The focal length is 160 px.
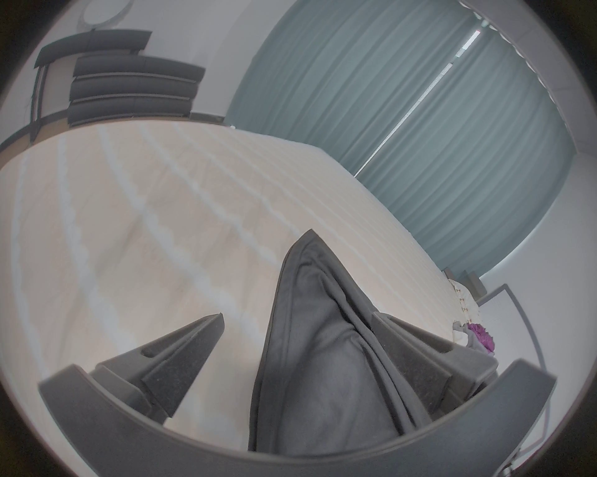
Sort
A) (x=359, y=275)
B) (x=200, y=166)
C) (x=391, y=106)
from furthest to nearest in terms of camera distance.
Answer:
1. (x=391, y=106)
2. (x=359, y=275)
3. (x=200, y=166)

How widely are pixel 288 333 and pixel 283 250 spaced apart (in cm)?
10.1

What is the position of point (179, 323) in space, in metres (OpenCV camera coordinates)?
(-0.086, 0.062, 0.092)

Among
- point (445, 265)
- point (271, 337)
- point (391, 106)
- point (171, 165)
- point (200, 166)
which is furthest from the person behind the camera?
point (445, 265)

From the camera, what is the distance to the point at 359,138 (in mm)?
1169

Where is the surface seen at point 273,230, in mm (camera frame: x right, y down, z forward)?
(-33, -11, 218)

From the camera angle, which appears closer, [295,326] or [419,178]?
[295,326]

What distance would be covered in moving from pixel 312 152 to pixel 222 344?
89.8cm

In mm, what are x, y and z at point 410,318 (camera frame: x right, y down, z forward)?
(238, 169, 277)

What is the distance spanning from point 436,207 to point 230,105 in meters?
2.398

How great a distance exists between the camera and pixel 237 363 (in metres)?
0.097

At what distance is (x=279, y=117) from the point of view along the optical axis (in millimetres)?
1360

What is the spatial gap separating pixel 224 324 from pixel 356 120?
61.03 inches

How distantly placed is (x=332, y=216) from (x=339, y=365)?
11.45 inches

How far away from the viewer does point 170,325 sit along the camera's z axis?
8.7 centimetres

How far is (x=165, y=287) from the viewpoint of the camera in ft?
0.330

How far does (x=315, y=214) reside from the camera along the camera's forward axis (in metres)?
0.315

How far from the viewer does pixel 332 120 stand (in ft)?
3.903

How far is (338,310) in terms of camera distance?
177 mm

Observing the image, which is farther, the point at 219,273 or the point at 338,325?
the point at 338,325

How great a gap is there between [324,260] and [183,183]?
0.212m

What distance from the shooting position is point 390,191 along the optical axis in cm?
123.9

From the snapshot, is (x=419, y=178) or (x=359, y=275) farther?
(x=419, y=178)
